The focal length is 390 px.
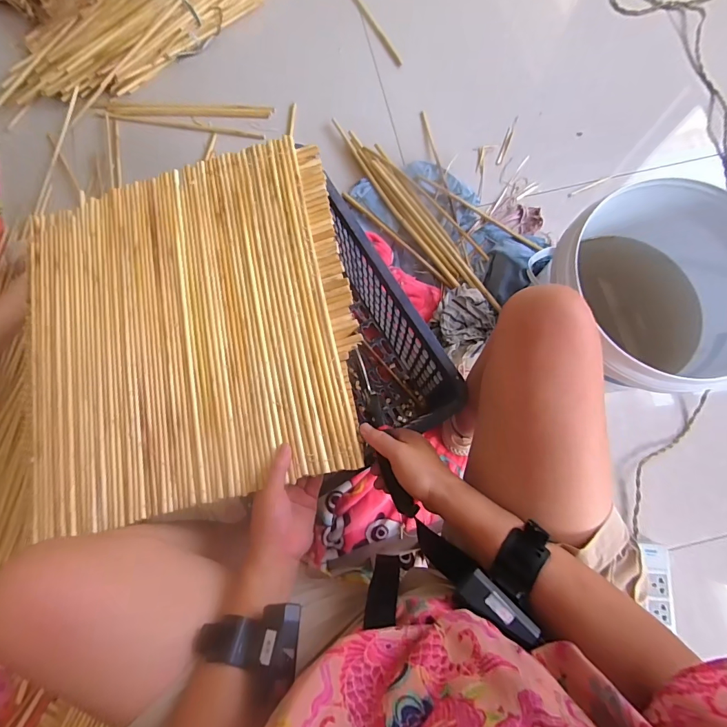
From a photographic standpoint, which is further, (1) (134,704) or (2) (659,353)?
(2) (659,353)

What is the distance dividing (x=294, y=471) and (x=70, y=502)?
0.300m

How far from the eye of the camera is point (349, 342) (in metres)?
0.488

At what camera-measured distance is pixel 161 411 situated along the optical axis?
1.662 ft

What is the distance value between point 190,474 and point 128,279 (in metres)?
0.301

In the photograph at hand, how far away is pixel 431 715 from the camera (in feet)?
0.844

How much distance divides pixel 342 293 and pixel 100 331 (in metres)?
0.347

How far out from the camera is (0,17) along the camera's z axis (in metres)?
1.247

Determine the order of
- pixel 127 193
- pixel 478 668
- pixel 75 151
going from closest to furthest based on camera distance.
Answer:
1. pixel 478 668
2. pixel 127 193
3. pixel 75 151

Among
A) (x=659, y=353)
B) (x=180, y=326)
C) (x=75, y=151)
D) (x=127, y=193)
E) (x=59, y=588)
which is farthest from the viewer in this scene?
(x=75, y=151)

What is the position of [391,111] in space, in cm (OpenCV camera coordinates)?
(7.3, -64.7, 98.2)

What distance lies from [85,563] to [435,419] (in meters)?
0.416

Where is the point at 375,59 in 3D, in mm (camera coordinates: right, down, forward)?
(34, -804, 1010)

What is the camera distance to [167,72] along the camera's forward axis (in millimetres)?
1013

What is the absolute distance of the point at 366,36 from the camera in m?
1.028

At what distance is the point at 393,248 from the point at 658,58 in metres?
0.891

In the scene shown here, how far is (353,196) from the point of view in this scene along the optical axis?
0.916 meters

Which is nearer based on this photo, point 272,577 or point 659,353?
point 272,577

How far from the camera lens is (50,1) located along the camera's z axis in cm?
99.6

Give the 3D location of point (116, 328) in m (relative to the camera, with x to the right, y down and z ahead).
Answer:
(-0.349, -0.050, 0.551)

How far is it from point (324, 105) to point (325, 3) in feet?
1.079

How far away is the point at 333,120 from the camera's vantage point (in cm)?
96.4
